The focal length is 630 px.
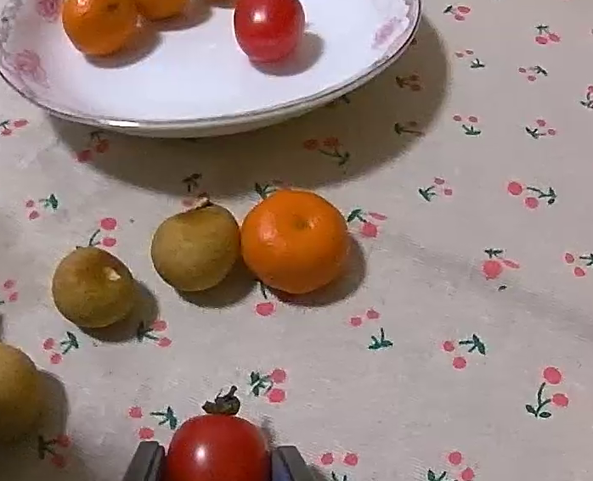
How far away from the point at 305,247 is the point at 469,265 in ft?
0.199

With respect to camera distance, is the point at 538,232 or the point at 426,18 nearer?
the point at 538,232

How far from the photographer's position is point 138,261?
0.216 meters

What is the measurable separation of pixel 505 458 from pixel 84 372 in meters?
0.134

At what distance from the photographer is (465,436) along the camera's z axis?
17.8cm

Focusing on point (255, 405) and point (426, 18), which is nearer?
point (255, 405)

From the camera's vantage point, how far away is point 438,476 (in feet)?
0.561

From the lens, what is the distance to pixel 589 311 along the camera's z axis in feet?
0.663

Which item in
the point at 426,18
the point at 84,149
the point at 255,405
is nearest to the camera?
the point at 255,405

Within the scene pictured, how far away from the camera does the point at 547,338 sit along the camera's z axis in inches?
7.73

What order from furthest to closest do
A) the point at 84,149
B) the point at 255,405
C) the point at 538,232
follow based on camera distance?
the point at 84,149 > the point at 538,232 > the point at 255,405

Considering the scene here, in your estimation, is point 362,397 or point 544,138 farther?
point 544,138

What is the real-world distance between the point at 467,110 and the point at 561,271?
8.4 cm

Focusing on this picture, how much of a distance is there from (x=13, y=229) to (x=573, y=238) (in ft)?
0.694

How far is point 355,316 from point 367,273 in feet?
0.054

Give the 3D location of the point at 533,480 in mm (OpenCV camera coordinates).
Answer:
(72, 69, 169)

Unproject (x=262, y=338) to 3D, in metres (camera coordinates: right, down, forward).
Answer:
(-0.010, 0.031, 0.198)

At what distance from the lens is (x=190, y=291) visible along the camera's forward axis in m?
0.208

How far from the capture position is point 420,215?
0.746ft

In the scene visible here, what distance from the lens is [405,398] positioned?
186 mm

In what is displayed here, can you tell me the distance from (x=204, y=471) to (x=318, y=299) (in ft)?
0.294

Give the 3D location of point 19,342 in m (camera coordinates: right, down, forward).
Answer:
(-0.093, 0.033, 0.197)

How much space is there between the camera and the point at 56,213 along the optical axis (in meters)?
0.229
